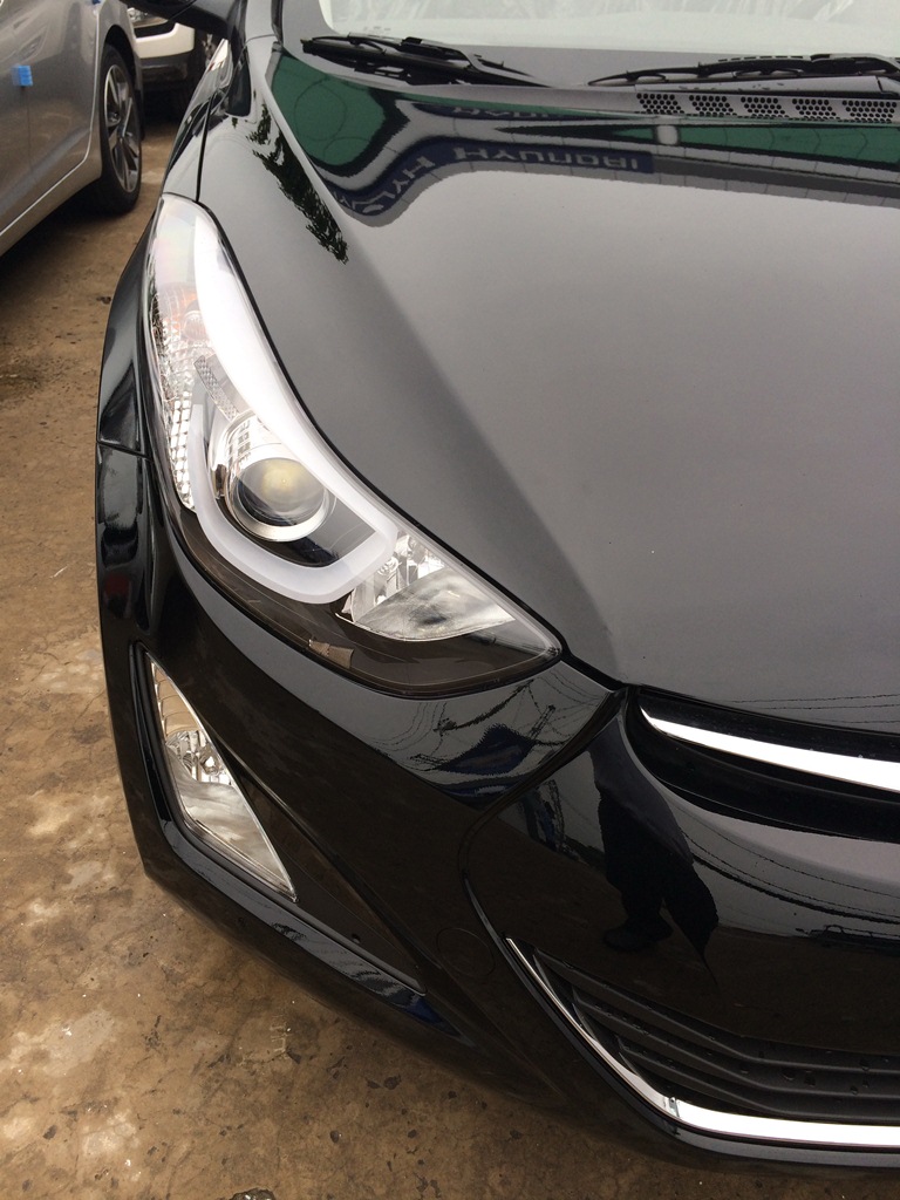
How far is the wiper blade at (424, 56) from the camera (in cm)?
159.0
